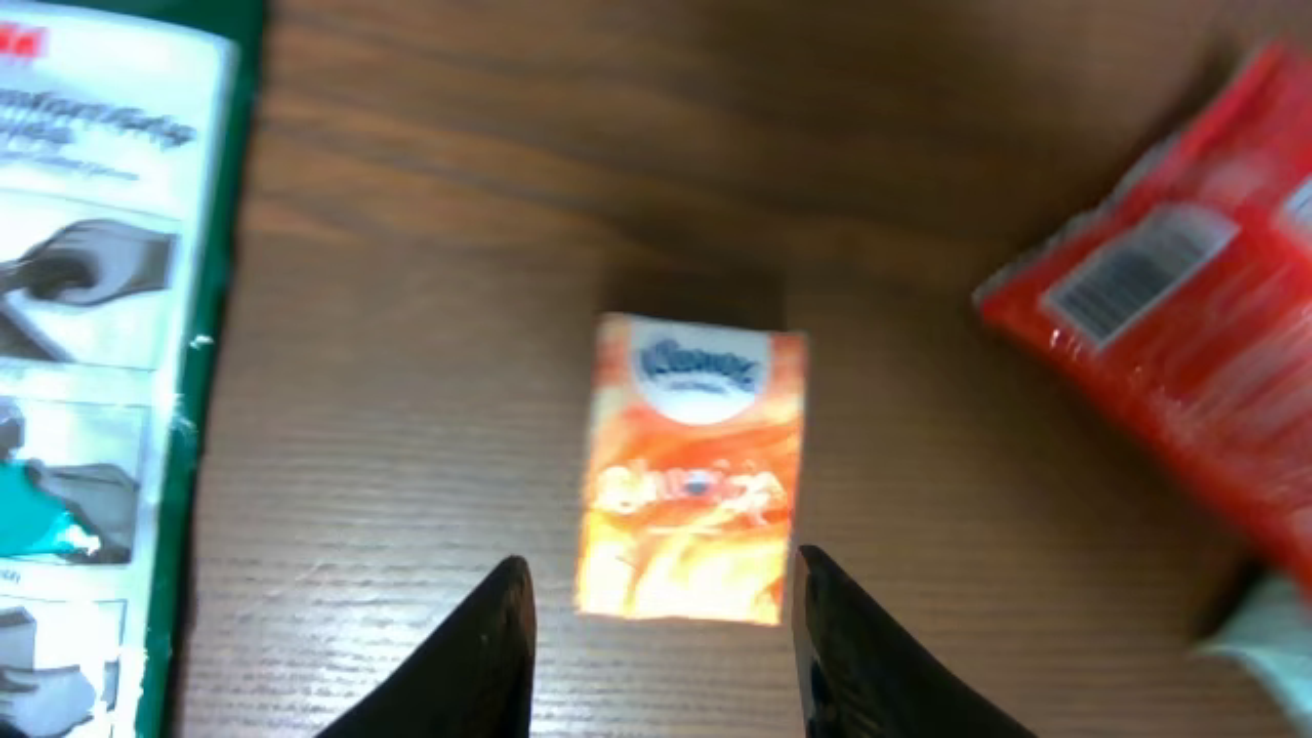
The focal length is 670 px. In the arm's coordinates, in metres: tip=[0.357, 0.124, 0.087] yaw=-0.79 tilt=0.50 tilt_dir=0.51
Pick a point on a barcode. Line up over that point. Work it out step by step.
Barcode: at (1136, 269)
Spot straight below the gripper: (614, 535)
Error right in the image ≈ 0.144 m
Error up in the image ≈ 0.067 m
Image right, in the arm's axes = (cos(yaw), sin(yaw)) = (cos(-0.79), sin(-0.79)) = (0.704, -0.710)
Image up, in the arm's axes = (-sin(yaw), cos(yaw)) = (0.710, 0.704)
Move = error right × image right + error up × image up = 0.144 × (0.704, -0.710) + 0.067 × (0.710, 0.704) = (0.149, -0.055) m
New position = tip + move = (0.357, 0.124) + (0.149, -0.055) = (0.506, 0.069) m
Length of the move = √(0.149² + (-0.055)²) = 0.159 m
Lined up before moving (within 0.02 m)? 0.159 ≥ 0.02, so no
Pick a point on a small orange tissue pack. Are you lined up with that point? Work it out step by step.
Small orange tissue pack: at (700, 386)
Spot straight below the gripper: (614, 535)
Error right in the image ≈ 0.019 m
Error up in the image ≈ 0.033 m
Image right, in the arm's axes = (cos(yaw), sin(yaw)) = (cos(-0.79), sin(-0.79)) = (0.704, -0.710)
Image up, in the arm's axes = (-sin(yaw), cos(yaw)) = (0.710, 0.704)
Move = error right × image right + error up × image up = 0.019 × (0.704, -0.710) + 0.033 × (0.710, 0.704) = (0.037, 0.010) m
New position = tip + move = (0.357, 0.124) + (0.037, 0.010) = (0.394, 0.134) m
Length of the move = √(0.037² + 0.010²) = 0.038 m
Lined up (within 0.02 m)? 0.038 ≥ 0.02, so no
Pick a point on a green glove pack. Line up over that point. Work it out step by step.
Green glove pack: at (130, 72)
Spot straight below the gripper: (614, 535)
Error right in the image ≈ -0.119 m
Error up in the image ≈ 0.110 m
Image right, in the arm's axes = (cos(yaw), sin(yaw)) = (cos(-0.79), sin(-0.79)) = (0.704, -0.710)
Image up, in the arm's axes = (-sin(yaw), cos(yaw)) = (0.710, 0.704)
Move = error right × image right + error up × image up = -0.119 × (0.704, -0.710) + 0.110 × (0.710, 0.704) = (-0.006, 0.162) m
New position = tip + move = (0.357, 0.124) + (-0.006, 0.162) = (0.351, 0.286) m
Length of the move = √((-0.006)² + 0.162²) = 0.162 m
Lined up before moving (within 0.02 m)? 0.162 ≥ 0.02, so no
